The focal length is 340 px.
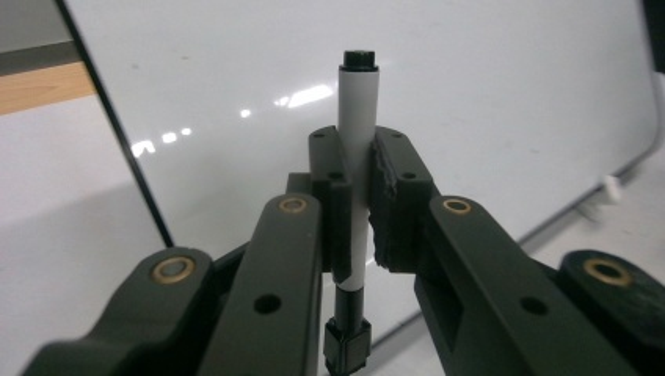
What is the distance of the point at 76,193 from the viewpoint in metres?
0.24

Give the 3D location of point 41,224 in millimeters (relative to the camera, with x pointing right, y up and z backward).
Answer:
(-194, -24, -225)

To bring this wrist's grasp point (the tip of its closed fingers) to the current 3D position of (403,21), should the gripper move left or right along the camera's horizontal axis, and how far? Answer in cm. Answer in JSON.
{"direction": "right", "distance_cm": 3.3}

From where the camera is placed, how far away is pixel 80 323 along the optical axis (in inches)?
7.49

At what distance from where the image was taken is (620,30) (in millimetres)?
269

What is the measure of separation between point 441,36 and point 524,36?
0.07 metres

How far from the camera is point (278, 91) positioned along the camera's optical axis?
0.15 meters

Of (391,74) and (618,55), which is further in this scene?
(618,55)

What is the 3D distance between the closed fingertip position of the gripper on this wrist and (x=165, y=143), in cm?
7.5

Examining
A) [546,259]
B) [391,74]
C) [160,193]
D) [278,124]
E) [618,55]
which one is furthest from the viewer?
[618,55]

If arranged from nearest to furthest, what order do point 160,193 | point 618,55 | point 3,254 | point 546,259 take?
point 160,193 → point 3,254 → point 546,259 → point 618,55

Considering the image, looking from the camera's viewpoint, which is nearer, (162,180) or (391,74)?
(162,180)

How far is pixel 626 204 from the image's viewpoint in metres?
0.29

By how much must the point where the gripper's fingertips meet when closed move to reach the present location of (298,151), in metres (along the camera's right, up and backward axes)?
(-0.020, 0.012, -0.047)

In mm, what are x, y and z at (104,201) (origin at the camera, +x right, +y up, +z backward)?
(-163, -9, -241)

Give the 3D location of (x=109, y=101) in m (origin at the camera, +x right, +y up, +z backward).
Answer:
(-0.082, 0.032, -0.124)

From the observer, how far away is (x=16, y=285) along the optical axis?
199 mm

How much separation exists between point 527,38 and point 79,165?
0.33 m

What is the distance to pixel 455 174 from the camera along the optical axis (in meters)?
0.20

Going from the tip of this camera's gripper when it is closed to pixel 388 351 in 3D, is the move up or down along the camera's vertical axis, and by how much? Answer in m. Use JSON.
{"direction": "down", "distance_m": 0.100}

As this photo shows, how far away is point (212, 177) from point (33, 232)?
171 millimetres

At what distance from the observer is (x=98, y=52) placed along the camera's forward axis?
12.2cm

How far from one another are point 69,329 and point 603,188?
0.36 m

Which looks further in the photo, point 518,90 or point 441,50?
point 518,90

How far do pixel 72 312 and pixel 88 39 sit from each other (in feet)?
0.51

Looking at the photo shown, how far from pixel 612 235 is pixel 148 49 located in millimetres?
334

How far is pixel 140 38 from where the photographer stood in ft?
0.42
